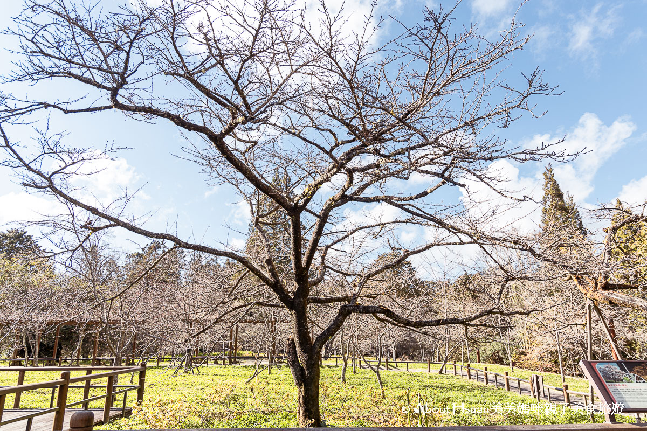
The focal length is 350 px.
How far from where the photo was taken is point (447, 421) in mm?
8148

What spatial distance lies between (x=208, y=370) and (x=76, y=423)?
62.9 feet

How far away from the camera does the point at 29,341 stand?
18.6 m

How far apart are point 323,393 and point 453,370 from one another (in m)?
16.8

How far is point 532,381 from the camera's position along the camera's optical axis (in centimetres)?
1378

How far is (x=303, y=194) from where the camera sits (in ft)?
21.1

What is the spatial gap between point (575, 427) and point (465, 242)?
3.23 meters

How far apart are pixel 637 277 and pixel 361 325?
9.92 metres

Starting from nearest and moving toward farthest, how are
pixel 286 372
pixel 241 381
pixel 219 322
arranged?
pixel 219 322 < pixel 241 381 < pixel 286 372

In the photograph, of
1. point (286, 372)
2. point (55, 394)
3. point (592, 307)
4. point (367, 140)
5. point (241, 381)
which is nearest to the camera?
point (367, 140)

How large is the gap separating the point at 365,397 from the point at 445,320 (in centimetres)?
494

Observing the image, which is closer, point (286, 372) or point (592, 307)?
point (592, 307)

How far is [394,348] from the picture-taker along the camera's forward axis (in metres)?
23.8

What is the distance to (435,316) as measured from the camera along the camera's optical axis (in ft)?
67.7

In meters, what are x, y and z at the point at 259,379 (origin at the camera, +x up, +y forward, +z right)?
(-6.57, 14.11, -2.58)

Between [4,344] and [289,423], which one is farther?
[4,344]

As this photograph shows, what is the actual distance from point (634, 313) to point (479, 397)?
5.76 m

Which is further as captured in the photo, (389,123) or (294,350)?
(294,350)

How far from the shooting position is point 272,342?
887 centimetres

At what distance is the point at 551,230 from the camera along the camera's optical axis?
18.1 ft

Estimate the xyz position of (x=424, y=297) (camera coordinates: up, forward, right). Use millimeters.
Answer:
(-2272, 9750, 2779)

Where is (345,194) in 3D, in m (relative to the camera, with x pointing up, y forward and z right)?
(0.38, 6.46, 0.40)

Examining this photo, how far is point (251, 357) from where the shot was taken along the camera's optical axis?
24516 mm
